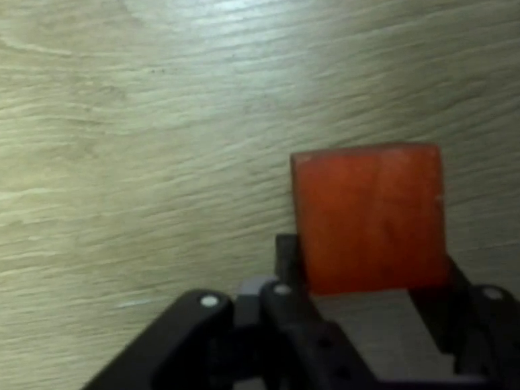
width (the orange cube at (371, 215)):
4.1 centimeters
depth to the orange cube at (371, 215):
13.9 centimeters
